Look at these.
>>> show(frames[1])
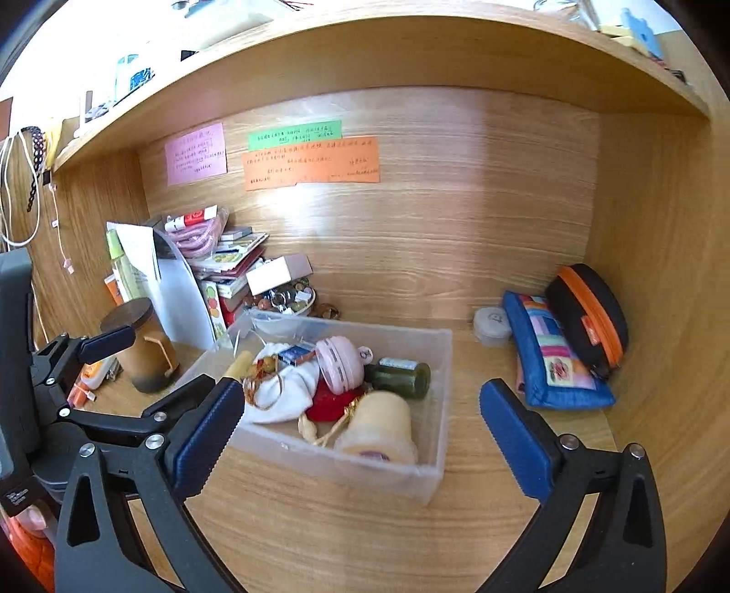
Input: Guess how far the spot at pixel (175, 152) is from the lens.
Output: The spot at pixel (175, 152) sits about 14.4 inches away.
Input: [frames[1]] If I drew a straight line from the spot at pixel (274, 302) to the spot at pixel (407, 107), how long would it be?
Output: Straight line: 12.5 inches.
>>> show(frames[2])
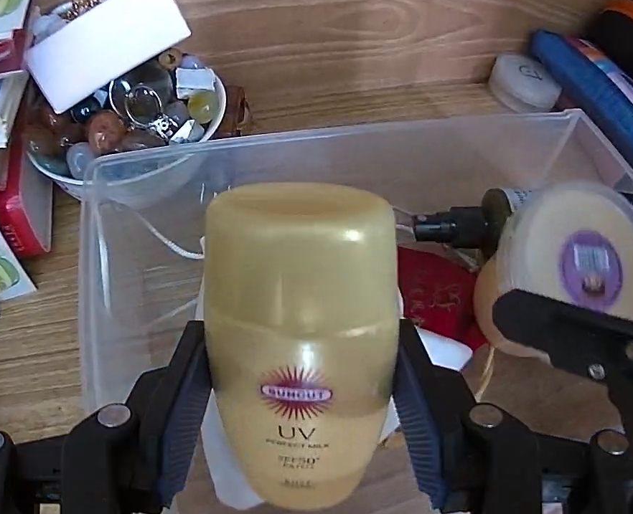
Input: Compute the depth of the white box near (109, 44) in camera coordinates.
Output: Maybe 6.1 inches.
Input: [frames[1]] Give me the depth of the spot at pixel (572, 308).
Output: The camera is 10.3 inches from the spot at pixel (572, 308).
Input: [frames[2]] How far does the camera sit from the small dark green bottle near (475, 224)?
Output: 8.3 inches or so.
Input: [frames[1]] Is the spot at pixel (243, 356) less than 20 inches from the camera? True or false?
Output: true
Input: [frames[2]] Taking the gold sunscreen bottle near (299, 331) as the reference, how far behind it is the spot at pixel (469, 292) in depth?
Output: Just about 4.3 inches.
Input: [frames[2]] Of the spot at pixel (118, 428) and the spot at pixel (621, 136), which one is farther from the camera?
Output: That would be the spot at pixel (621, 136).
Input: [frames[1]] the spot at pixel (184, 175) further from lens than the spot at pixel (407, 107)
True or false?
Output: true
